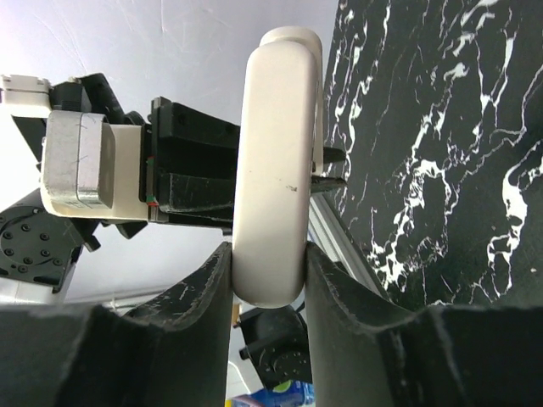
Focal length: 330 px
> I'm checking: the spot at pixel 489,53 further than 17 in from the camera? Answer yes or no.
no
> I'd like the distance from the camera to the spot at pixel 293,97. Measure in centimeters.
12.5 cm
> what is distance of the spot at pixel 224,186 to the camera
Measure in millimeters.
213 mm
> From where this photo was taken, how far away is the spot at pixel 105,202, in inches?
6.5 in
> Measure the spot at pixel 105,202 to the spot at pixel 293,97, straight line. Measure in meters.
0.106 m
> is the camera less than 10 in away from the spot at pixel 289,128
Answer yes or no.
yes
